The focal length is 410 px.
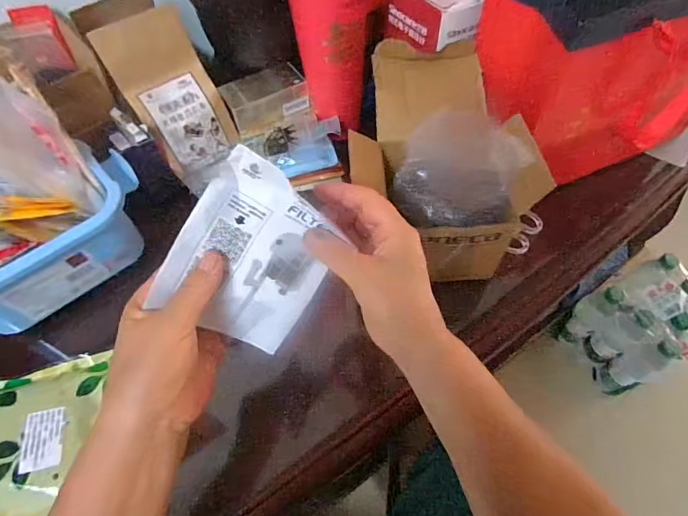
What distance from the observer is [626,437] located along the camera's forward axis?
806mm

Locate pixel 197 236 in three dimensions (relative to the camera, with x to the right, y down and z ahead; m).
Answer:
(-0.099, -0.015, 0.287)

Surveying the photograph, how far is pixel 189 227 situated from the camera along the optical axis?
28.4cm

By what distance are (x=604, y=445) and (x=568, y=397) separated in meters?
0.111

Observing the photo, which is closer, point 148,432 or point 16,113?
point 148,432

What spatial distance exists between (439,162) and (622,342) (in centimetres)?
65.6

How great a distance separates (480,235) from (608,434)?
730mm

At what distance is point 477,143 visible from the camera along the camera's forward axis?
366mm

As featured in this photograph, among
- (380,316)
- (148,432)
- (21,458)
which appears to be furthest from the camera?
(21,458)

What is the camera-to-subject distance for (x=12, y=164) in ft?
1.444

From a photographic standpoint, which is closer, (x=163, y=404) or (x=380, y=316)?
(x=163, y=404)

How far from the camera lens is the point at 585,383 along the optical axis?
86.8 centimetres

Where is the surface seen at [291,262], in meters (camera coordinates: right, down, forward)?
(-0.039, 0.003, 0.311)

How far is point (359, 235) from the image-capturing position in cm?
34.2

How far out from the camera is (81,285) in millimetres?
463

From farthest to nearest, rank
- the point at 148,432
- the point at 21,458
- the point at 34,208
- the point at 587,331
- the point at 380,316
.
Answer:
the point at 587,331
the point at 34,208
the point at 21,458
the point at 380,316
the point at 148,432

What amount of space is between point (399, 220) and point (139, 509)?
25.5cm

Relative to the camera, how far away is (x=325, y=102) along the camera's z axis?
555 millimetres

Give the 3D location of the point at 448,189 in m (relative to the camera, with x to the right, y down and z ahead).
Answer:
(0.099, -0.065, 0.383)

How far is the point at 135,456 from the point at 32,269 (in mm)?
252

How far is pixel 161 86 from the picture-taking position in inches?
19.90

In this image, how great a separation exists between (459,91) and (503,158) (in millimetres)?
136
